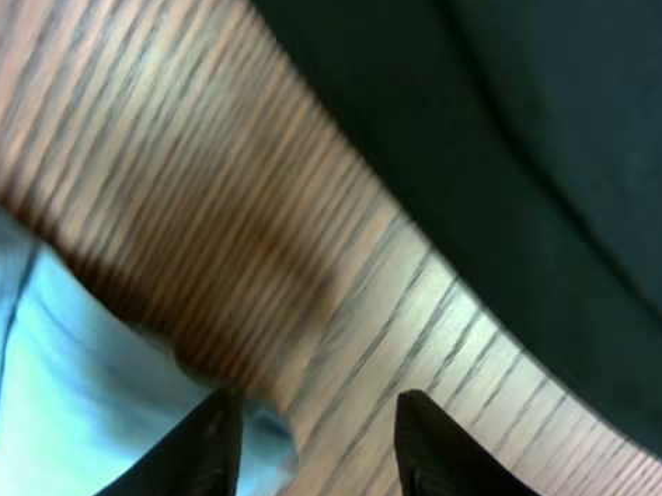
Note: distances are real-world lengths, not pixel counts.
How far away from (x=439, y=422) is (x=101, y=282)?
84 millimetres

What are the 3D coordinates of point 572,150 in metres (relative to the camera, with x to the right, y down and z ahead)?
(0.058, -0.023, 0.110)

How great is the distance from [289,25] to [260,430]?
0.338 feet

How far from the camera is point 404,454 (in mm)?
89

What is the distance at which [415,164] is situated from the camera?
0.356ft

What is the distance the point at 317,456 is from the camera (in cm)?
13.3

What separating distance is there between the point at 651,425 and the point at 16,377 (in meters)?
0.179

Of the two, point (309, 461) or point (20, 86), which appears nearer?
point (20, 86)

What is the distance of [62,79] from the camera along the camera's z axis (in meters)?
0.096

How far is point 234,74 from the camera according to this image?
101 mm

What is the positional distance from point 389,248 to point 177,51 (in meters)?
0.068

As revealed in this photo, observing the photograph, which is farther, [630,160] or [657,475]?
[657,475]

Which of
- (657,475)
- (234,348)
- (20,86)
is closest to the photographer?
(20,86)

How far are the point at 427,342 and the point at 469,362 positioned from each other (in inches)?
0.58

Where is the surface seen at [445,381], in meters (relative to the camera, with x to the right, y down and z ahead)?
(0.033, 0.038, 0.132)

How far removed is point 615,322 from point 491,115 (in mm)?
69

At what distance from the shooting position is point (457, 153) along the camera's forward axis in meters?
0.108

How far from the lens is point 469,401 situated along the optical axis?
5.30 inches

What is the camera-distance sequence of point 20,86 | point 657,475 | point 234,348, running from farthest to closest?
point 657,475 → point 234,348 → point 20,86

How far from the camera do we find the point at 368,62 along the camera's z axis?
0.100 meters

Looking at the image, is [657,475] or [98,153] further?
[657,475]

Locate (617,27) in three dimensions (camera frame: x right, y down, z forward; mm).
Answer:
(66, -51, 105)

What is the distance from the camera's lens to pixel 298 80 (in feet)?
0.338
